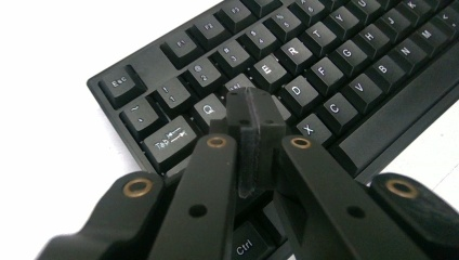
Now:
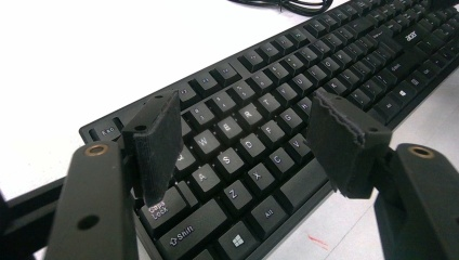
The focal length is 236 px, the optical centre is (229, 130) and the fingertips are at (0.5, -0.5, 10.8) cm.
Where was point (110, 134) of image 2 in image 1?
[123, 86]
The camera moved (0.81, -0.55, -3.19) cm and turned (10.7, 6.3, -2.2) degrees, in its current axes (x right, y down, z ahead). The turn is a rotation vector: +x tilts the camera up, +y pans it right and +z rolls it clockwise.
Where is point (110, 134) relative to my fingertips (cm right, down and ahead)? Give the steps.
In image 1: (123, 86)
Lens distortion: small
Without the rotation = (123, 86) rotated by (-10.7, -6.3, 2.2) degrees = (94, 125)
Shift in x = 94 - 110 = -16 px
Pixels from centre = 94 - 229 = -135 px
Depth = (focal length · move right - pixels from centre · move ahead) / shift = (236 · 0.81 - (-135) · (-3.19)) / (-16) = (191.16 - 430.65) / (-16) = -239.49 / (-16) = 15.0 cm
Right of the camera = (x - centre x) · depth / focal length = (110 - 229) · 15.0 / 236 = -7.6 cm
Down from the camera = (y - centre y) · depth / focal length = (134 - 130) · 15.0 / 236 = 0.3 cm
From the fingertips = (right, down, depth) - fingertips = (-7.6, 0.3, 15.0) - (0.5, -0.5, 10.8) = (-8.1, 0.8, 4.2) cm
Between the fingers? no
